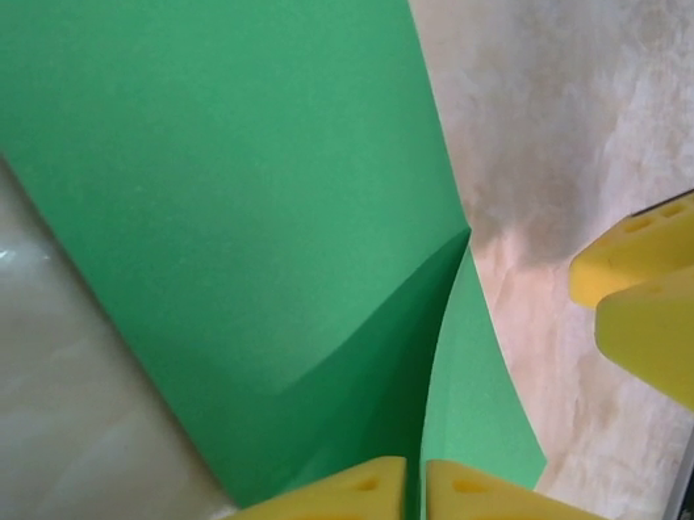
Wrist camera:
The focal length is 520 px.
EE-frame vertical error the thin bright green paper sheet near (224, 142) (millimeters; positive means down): -57
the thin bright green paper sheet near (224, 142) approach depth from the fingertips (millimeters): 22
